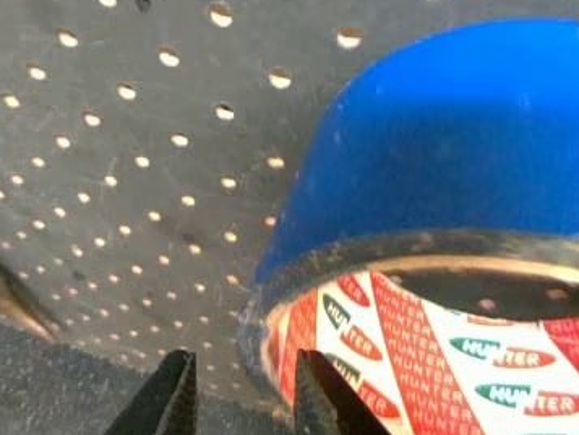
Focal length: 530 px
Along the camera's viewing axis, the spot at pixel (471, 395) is 14.0 cm out.
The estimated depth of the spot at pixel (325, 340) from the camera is 13.6 cm.
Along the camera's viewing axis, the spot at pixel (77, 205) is 18.1 cm out.
